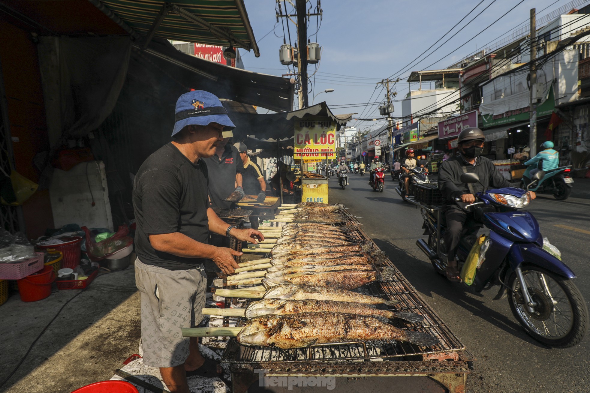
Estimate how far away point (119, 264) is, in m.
4.758
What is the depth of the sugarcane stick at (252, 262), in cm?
281.2
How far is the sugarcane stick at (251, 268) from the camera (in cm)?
271.5
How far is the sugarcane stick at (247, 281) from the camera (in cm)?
246.3
